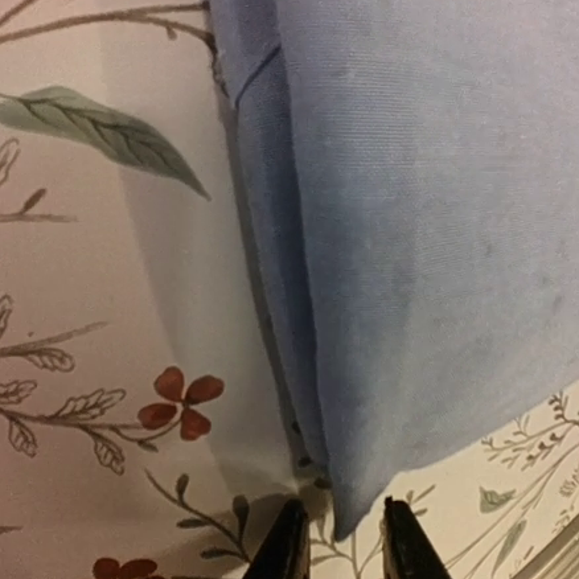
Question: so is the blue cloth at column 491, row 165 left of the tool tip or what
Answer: nope

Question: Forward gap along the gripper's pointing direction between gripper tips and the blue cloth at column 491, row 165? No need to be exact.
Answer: 1 inch

